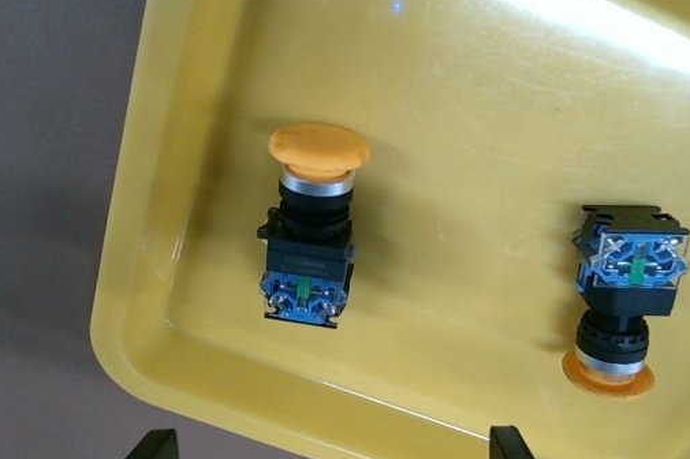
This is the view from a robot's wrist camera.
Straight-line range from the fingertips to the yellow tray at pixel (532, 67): 15 cm.
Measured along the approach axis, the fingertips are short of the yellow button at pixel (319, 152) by 4 cm.
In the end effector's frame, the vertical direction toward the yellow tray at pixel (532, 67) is up.
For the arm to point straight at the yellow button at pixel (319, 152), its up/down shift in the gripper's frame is 9 cm up.
